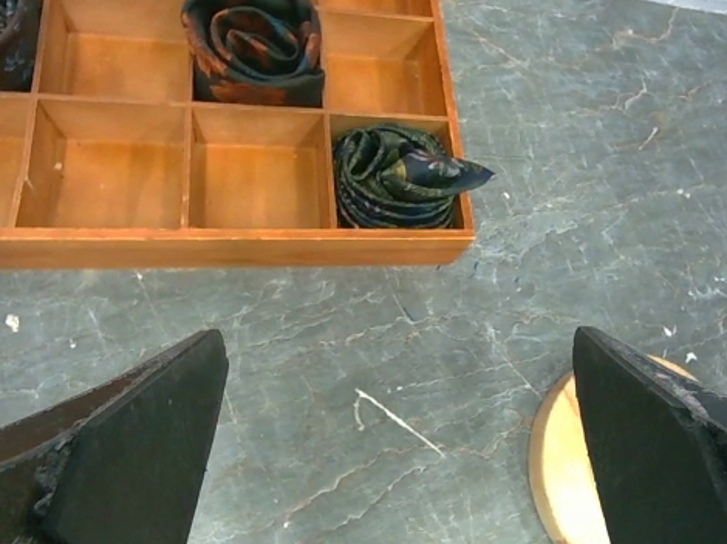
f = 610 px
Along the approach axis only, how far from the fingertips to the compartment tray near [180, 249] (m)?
~0.148 m
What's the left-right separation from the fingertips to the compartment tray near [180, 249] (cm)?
left 12.6 cm
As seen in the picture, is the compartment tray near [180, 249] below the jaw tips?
no
